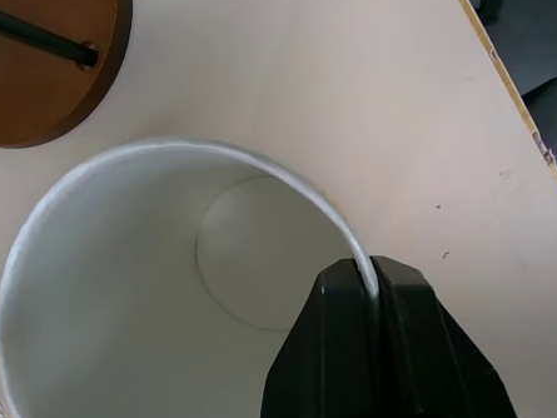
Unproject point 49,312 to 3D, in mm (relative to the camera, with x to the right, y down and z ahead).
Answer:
(-44, 20, 97)

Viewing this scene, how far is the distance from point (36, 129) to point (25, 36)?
0.052m

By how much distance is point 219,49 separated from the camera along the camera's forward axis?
0.612 ft

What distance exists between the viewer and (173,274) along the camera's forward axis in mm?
154

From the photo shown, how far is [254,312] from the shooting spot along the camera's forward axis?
16.5 centimetres

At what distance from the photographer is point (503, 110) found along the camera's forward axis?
160 millimetres

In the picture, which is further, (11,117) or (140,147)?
(11,117)

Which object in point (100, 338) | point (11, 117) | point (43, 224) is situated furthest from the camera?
point (11, 117)

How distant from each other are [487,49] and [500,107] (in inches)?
0.76

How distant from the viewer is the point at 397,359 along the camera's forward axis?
6.4 centimetres

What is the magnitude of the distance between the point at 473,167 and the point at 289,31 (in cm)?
8.0

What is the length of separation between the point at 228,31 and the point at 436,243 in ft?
0.354

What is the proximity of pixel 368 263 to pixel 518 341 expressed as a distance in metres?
0.116

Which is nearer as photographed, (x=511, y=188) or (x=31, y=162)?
(x=511, y=188)

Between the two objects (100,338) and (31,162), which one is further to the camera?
(31,162)

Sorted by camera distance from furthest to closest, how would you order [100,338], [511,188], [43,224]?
[511,188], [100,338], [43,224]

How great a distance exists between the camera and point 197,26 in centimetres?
18.9

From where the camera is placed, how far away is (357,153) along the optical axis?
175mm

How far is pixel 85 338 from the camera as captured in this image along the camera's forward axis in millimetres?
105

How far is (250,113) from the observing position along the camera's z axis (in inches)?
7.29

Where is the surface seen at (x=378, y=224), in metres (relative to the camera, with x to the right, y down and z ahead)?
(0.036, 0.006, 0.175)

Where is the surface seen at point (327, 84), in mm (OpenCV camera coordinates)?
(18, -44, 177)

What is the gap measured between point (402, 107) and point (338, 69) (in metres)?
0.026
